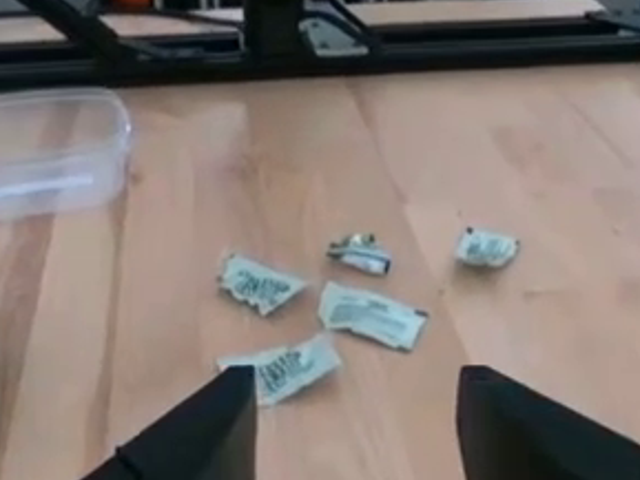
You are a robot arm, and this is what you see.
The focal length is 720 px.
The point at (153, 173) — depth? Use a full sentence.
The z-distance from the camera to the point at (153, 173) is 519 mm.
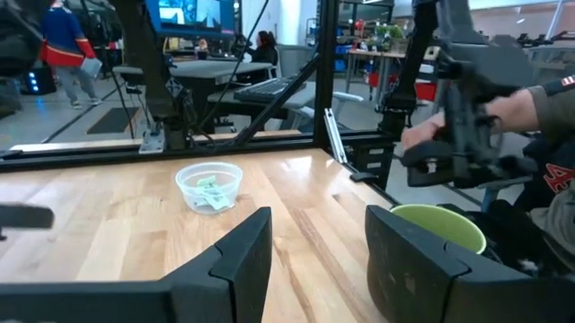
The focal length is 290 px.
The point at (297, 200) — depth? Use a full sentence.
The z-distance from the camera to the point at (297, 200) is 517 mm.
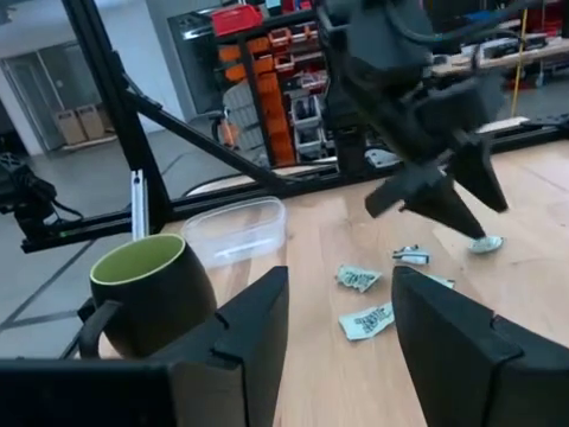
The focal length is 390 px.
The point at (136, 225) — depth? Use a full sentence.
The z-distance from the camera to the point at (136, 225) is 633 mm.
